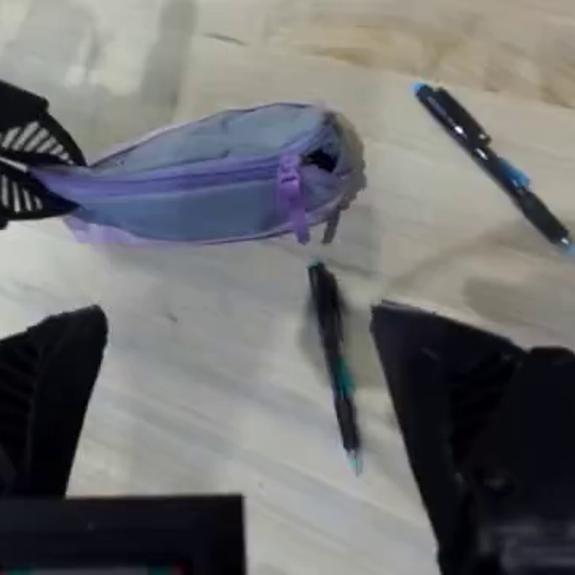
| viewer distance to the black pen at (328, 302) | 40.0 centimetres |
